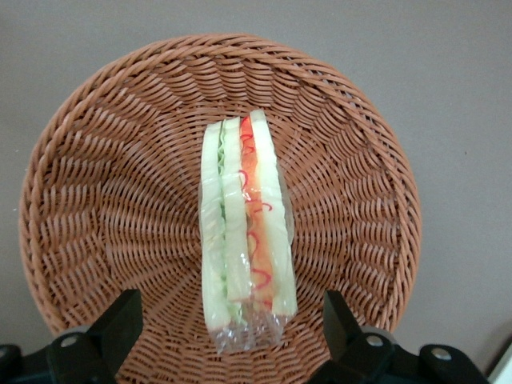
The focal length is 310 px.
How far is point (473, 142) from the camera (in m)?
0.269
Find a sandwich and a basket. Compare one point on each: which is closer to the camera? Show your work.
Sandwich: at (244, 232), depth ≈ 16.0 cm
Basket: at (103, 201), depth ≈ 26.6 cm
Compare the depths: 16.0 < 26.6
Closer to the camera: sandwich
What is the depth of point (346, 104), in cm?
20.7
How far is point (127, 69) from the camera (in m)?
0.206
